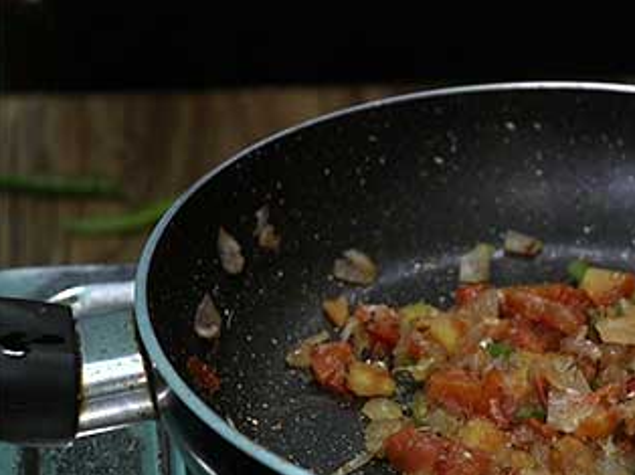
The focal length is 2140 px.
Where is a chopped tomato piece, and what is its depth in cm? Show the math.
Position in the image: (542, 310)
Edge pixels: (504, 296), (583, 324)
Apparent size = sqrt((583 - 504)^2 + (324 - 296)^2) = 84 px
Physical size ≈ 2.4 cm
Depth = focal length * physical size / apparent size = 2140 * 2.4 / 84 = 61.1 cm
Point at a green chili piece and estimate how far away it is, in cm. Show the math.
Position in the image: (120, 221)
Edge pixels: (67, 231), (172, 203)
Apparent size = sqrt((172 - 67)^2 + (231 - 203)^2) = 109 px
Physical size ≈ 4.5 cm
Depth = focal length * physical size / apparent size = 2140 * 4.5 / 109 = 88.3 cm
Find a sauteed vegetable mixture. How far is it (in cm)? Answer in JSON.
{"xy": [555, 395], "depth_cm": 56.9}
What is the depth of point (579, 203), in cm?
68.3
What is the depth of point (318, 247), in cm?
65.5
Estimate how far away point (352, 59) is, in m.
1.012
